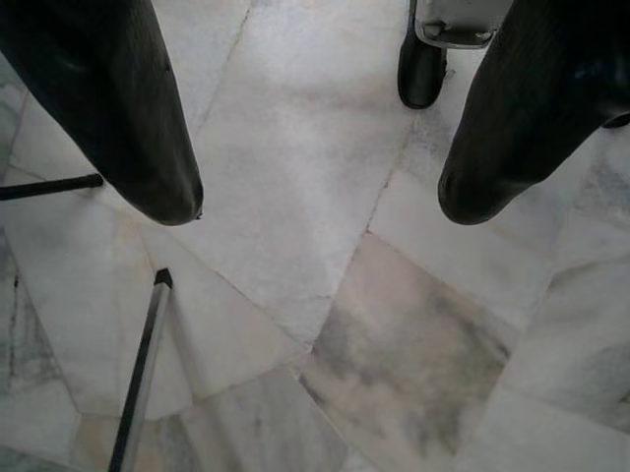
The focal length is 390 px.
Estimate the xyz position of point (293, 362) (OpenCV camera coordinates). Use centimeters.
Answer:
(-4.0, 21.2, 68.4)

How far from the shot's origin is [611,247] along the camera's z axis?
0.62 metres

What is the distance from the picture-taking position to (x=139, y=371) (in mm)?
512

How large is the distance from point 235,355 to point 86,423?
34.1cm

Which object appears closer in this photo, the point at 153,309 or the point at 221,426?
the point at 153,309

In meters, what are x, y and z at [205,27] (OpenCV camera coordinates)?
(-0.183, -0.350, 0.637)

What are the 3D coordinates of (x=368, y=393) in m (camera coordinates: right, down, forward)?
(0.090, 0.265, 0.678)

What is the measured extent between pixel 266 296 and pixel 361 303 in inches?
6.45

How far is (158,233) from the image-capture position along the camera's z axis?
68.7 centimetres

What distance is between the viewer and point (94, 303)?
712 mm

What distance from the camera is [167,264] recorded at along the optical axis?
69.0cm

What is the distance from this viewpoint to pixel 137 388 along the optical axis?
49.4cm

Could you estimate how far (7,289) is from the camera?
726mm

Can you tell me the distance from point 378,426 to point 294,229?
1.225 ft

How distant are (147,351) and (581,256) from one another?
675 millimetres

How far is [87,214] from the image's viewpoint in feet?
2.29

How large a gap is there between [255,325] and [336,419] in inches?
8.58

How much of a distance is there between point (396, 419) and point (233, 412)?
0.946ft

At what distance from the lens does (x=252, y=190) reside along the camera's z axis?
662mm
